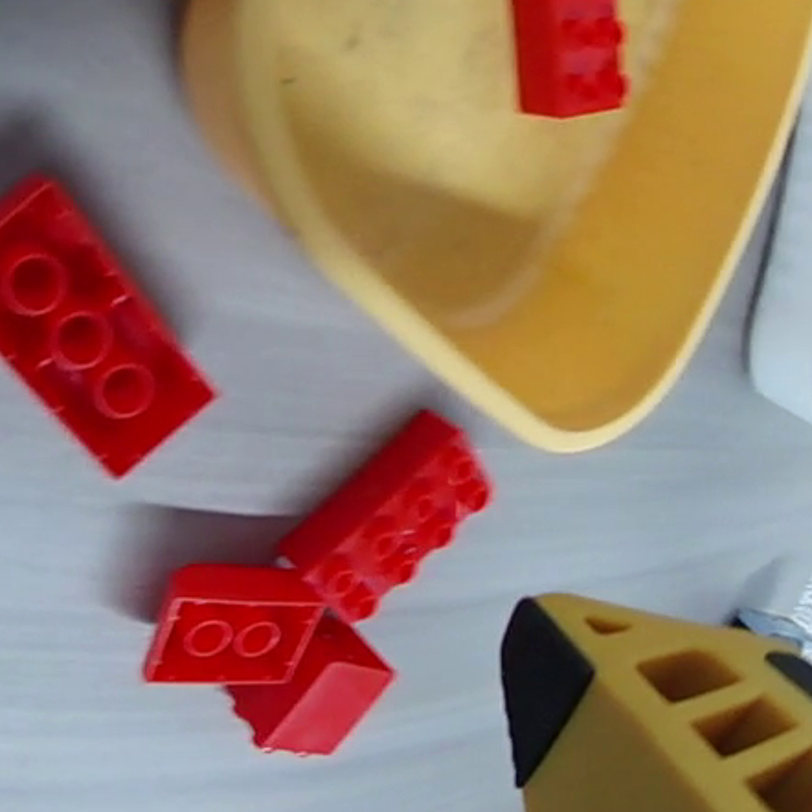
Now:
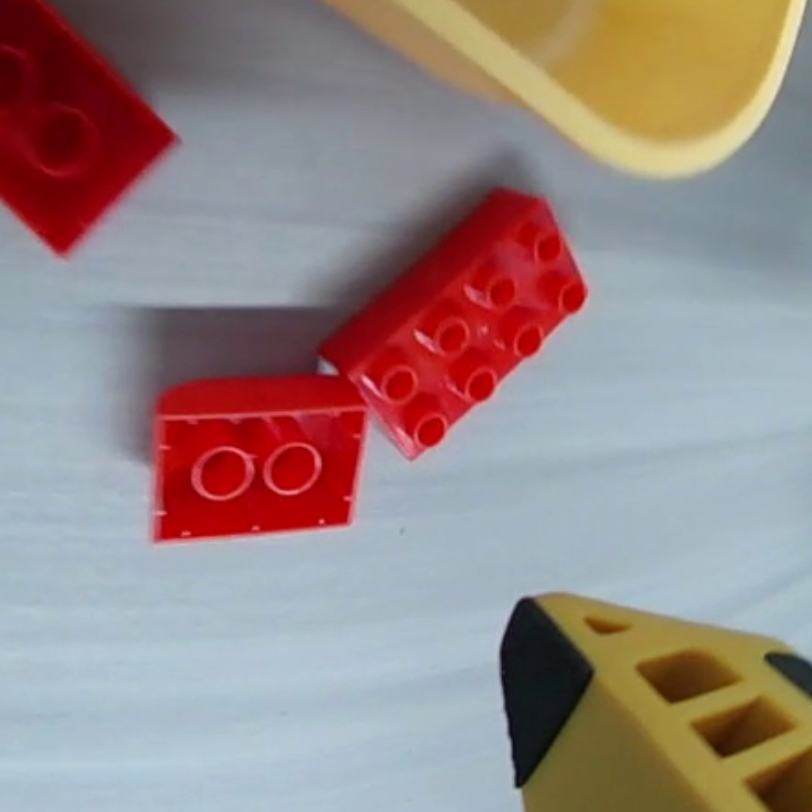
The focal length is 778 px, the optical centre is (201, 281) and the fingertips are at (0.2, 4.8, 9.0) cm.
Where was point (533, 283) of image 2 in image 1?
[450, 497]
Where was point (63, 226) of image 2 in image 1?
[120, 457]
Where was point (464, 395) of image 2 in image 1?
[391, 580]
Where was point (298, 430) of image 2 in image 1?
[266, 611]
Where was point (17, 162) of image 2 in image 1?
[88, 406]
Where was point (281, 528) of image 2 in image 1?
[240, 679]
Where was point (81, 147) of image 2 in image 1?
[140, 397]
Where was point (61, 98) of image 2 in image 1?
[128, 357]
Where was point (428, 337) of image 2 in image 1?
[367, 541]
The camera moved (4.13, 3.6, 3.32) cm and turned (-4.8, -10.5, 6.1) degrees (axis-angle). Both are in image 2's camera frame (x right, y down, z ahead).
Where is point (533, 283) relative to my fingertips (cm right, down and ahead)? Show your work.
Same point in image 1: (450, 497)
Lens distortion: too large to triangulate
Depth by eye ≈ 17.3 cm
Right of the camera ≈ 7.9 cm
Down from the camera ≈ 0.1 cm
From the fingertips = (right, down, depth) - fingertips = (7.9, 0.1, 17.3) - (0.2, 4.8, 9.0) = (7.7, -4.7, 8.3) cm
Between the fingers? no
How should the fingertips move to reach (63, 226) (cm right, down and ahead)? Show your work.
Same point in image 1: (120, 457)
Lens distortion: small
With the camera's turn undone = (120, 457) rotated by (4.8, 10.5, -6.1) degrees = (278, 389)
Disparity in x = 278 - 63 = 215 px
Pixels from centre = 278 - 201 = 77 px
Depth = (focal length · move right - pixels from centre · move ahead) / disparity = (778 · 4.13 - 77 · 3.32) / 215 = (3213.14 - 255.64) / 215 = 2957.5 / 215 = 13.8 cm
Right of the camera = (x - centre x) · depth / focal length = (63 - 201) · 13.8 / 778 = -2.4 cm
Down from the camera = (y - centre y) · depth / focal length = (226 - 281) · 13.8 / 778 = -1.0 cm
From the fingertips = (right, down, depth) - fingertips = (-2.4, -1.0, 13.8) - (0.2, 4.8, 9.0) = (-2.6, -5.8, 4.8) cm
Between the fingers? no
